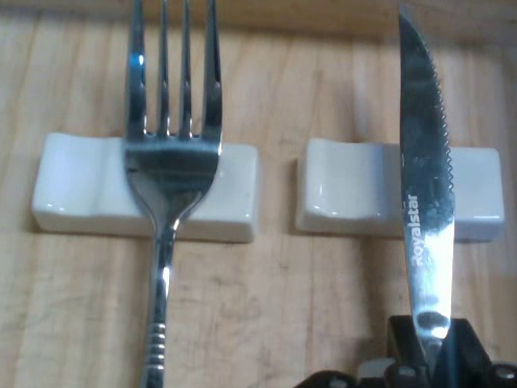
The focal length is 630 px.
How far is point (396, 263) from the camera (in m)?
0.236
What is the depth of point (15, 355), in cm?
21.0
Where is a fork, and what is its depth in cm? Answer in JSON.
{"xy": [170, 167], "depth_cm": 21.7}
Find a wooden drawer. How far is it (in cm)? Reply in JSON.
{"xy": [267, 313], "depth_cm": 22.4}
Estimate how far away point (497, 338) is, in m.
0.230
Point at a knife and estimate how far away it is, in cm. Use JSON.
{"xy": [427, 198], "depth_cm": 18.5}
